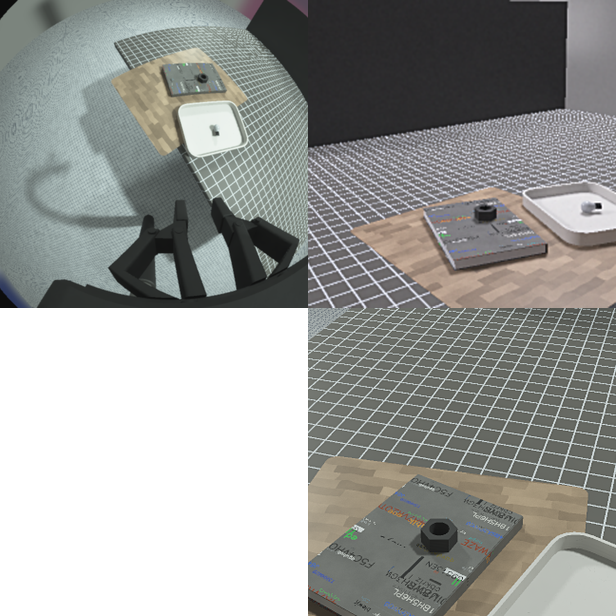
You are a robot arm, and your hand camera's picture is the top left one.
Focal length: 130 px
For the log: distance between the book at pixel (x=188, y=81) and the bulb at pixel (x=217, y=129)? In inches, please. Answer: Roughly 7.4 inches.
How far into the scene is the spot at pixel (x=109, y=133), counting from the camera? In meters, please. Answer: The spot at pixel (x=109, y=133) sits about 1.154 meters away.
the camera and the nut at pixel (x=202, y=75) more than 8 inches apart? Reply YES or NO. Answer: YES.
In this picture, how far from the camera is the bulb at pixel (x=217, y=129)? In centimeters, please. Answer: It's 35.1 centimeters away.
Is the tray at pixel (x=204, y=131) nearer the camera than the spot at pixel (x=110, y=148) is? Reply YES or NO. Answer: YES.
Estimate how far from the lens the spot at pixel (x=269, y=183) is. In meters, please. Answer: Its depth is about 0.341 meters.
